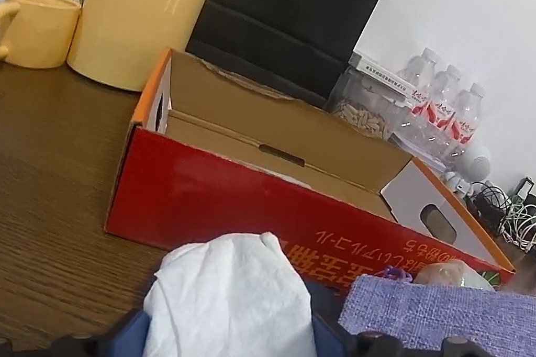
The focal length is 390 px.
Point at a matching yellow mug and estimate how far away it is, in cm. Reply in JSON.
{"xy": [34, 23], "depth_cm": 35.0}
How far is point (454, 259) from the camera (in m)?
0.231
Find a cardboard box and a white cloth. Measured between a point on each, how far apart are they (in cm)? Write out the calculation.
Cardboard box: at (214, 122), depth ≈ 42.1 cm
White cloth: at (229, 354), depth ≈ 12.9 cm
Gap across the image ≈ 15.4 cm
Depth gap = 42.1 − 12.9 = 29.2 cm
Total distance = √(gap across the image² + depth gap²) = √(15.4² + 29.2²) = 33.0 cm
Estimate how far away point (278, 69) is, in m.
0.543
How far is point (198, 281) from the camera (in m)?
0.147
